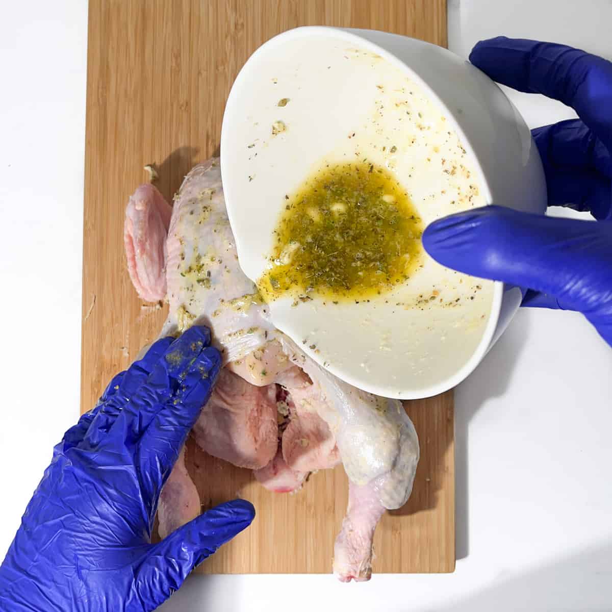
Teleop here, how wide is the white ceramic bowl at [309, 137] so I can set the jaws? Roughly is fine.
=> Roughly 16 centimeters.
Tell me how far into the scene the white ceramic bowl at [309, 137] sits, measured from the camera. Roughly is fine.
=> Roughly 41 centimeters.
